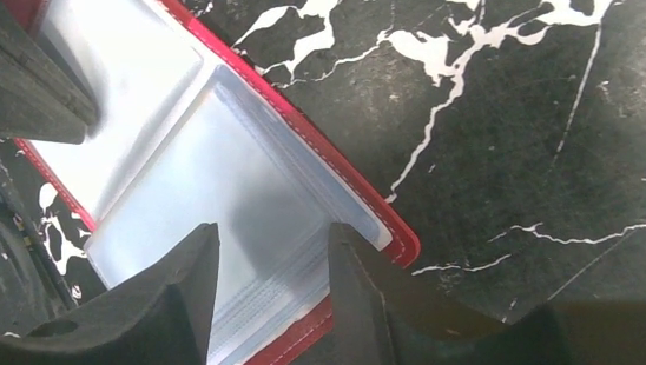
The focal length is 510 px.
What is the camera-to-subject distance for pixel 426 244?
15.5 centimetres

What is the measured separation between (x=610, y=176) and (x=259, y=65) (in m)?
0.10

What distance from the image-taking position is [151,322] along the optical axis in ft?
0.25

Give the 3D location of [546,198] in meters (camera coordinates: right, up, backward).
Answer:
(0.058, -0.004, -0.139)

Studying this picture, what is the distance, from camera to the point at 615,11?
122 millimetres

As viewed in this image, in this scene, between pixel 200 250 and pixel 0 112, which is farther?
pixel 0 112

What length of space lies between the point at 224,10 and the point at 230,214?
6.5cm

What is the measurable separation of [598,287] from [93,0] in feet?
0.58

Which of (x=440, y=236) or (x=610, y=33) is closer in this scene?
(x=610, y=33)

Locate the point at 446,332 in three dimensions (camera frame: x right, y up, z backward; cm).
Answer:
(1.6, -2.0, -6.9)

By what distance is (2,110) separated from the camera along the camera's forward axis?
16.2 cm

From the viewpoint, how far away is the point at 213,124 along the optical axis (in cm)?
15.7

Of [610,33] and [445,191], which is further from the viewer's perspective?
[445,191]

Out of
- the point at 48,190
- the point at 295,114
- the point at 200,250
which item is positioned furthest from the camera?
the point at 48,190

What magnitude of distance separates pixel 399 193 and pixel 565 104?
4.9 centimetres

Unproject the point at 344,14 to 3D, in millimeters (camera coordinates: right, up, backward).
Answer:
(6, 48, -145)

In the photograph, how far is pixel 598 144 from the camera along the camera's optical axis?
13.1cm

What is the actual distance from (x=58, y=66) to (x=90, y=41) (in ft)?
0.07

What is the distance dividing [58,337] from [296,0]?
0.380 ft

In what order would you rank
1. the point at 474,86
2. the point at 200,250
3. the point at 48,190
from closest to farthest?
1. the point at 200,250
2. the point at 474,86
3. the point at 48,190

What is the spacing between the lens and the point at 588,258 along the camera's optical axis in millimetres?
139

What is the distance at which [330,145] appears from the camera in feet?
0.52

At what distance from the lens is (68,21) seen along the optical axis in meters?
0.17
